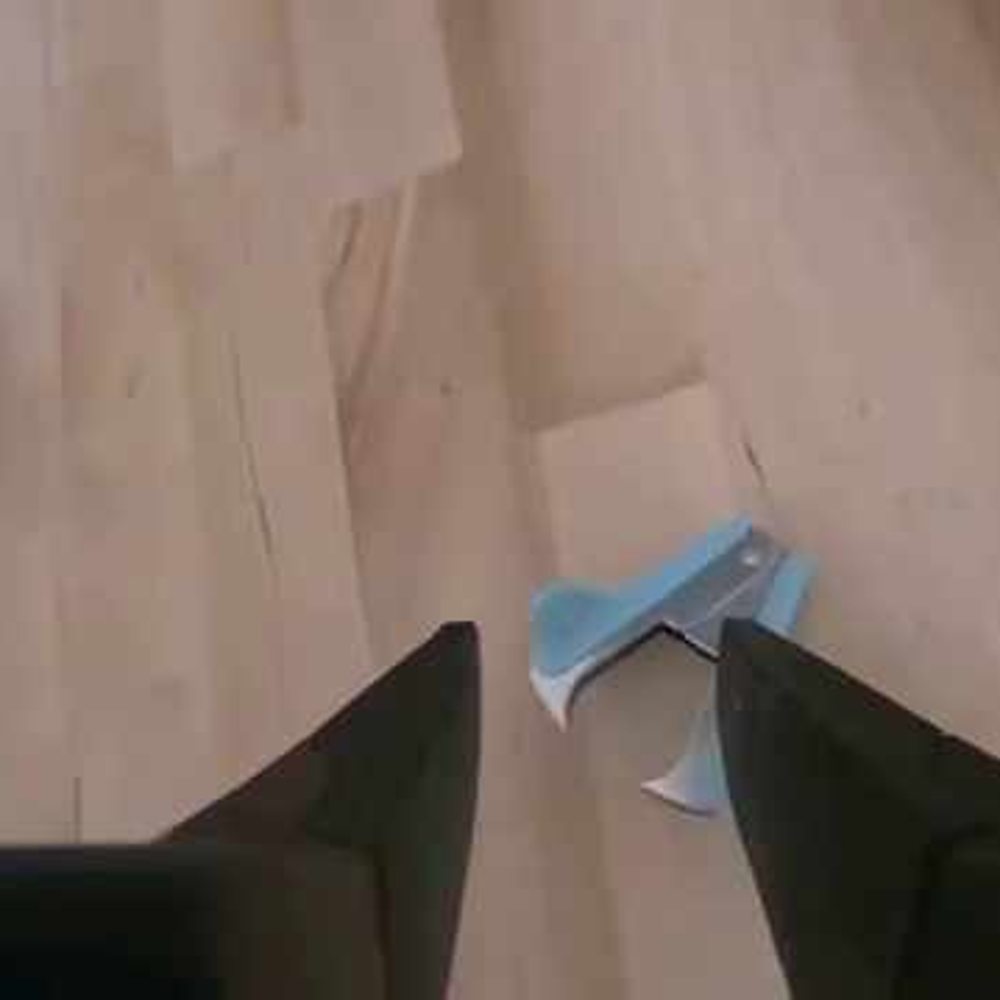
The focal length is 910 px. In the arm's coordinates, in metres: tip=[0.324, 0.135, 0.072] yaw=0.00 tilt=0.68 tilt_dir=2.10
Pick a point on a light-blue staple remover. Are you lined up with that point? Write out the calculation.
Light-blue staple remover: pixel (678, 589)
Where the gripper would land if it went straight down: (729, 675)
Offset right in the picture ≈ -0.006 m
Offset up in the picture ≈ 0.016 m
Picture right, in the arm's axes = (cos(yaw), sin(yaw)) = (cos(0.00), sin(0.00)) = (1.000, 0.000)
Picture up, in the arm's axes = (-sin(yaw), cos(yaw)) = (0.000, 1.000)
Move = offset right × picture right + offset up × picture up = -0.006 × (1.000, 0.000) + 0.016 × (0.000, 1.000) = (-0.006, 0.016) m
New position = tip + move = (0.324, 0.135) + (-0.006, 0.016) = (0.318, 0.151) m
Length of the move = √((-0.006)² + 0.016²) = 0.017 m
Lined up (within 0.02 m)? 0.017 < 0.02, so yes
